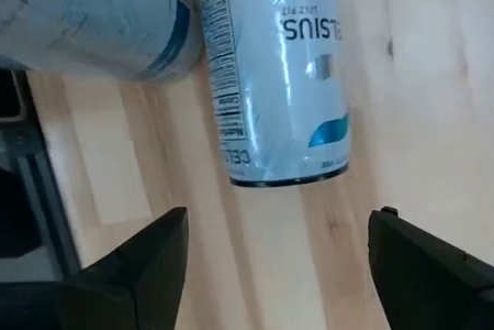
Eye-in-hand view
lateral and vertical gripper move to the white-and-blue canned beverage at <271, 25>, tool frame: left: 0.3 centimeters; up: 5.8 centimeters
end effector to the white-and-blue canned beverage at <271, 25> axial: 3.9 centimeters
